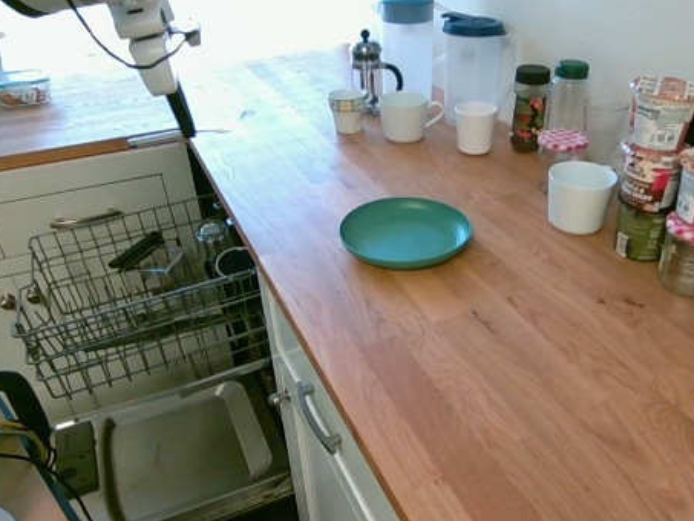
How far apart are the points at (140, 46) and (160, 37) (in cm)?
3.0
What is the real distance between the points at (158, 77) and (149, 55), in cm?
3.0
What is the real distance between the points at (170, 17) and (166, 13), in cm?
1.2
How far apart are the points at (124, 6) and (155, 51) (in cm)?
7.9
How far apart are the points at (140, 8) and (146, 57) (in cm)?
7.3
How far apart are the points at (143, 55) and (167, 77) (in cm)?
4.0
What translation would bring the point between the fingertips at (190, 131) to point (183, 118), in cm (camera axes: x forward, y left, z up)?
-2.8, 0.2, 1.4
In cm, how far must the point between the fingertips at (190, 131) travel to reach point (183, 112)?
4.1
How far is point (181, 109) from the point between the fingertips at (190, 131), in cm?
4.6
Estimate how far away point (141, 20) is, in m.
0.808
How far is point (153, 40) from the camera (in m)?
0.819
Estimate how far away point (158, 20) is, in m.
0.812
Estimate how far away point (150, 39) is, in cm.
82.0
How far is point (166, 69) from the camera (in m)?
0.832
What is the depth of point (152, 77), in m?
0.831
